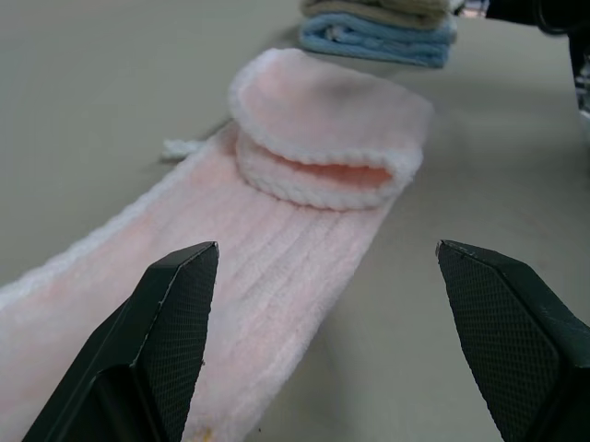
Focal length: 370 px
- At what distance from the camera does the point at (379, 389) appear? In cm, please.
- That's 13 cm.
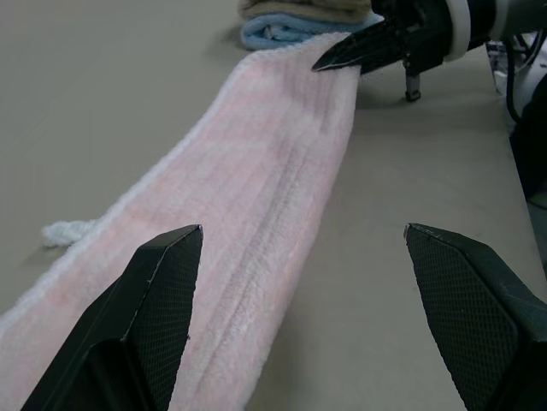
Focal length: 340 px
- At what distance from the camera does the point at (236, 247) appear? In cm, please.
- That's 17 cm.
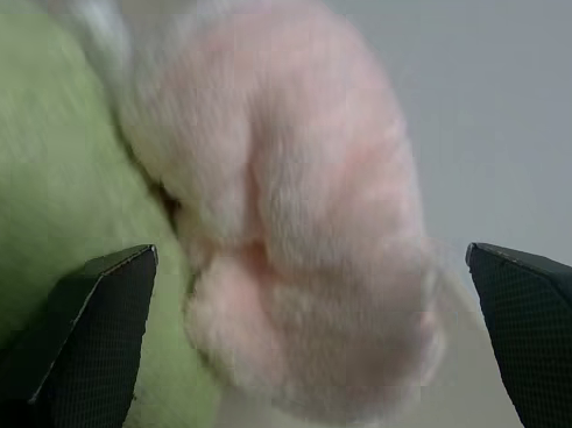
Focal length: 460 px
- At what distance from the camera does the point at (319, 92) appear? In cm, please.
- That's 10 cm.
